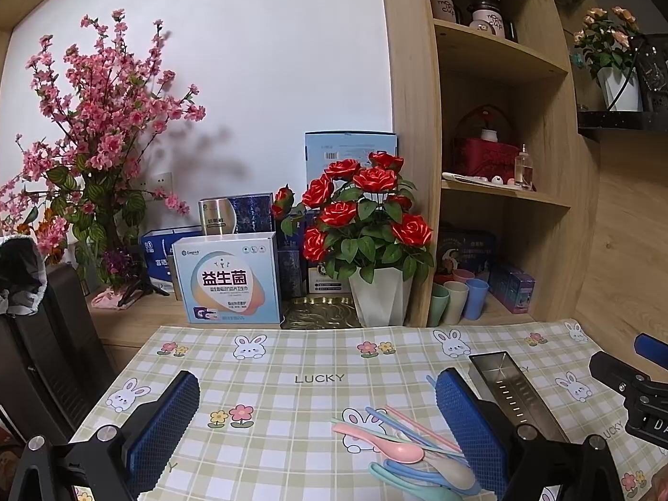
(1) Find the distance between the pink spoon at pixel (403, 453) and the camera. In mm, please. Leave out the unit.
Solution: 353
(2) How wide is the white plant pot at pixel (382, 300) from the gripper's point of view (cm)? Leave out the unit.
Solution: 13
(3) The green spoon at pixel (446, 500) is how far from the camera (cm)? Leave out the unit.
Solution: 28
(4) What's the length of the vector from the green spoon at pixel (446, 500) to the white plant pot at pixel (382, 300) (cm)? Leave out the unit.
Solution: 46
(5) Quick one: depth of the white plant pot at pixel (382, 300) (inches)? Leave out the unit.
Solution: 26
